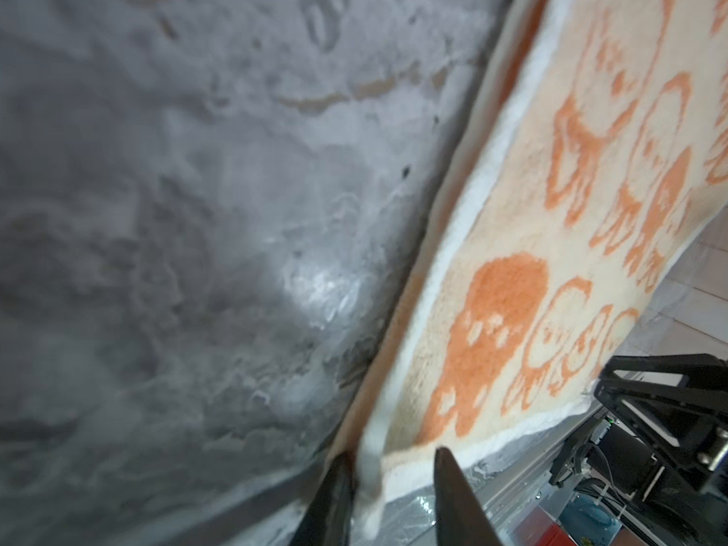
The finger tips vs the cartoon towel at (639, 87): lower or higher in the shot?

lower

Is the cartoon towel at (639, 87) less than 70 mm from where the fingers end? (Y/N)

N

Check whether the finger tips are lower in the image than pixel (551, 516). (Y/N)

N

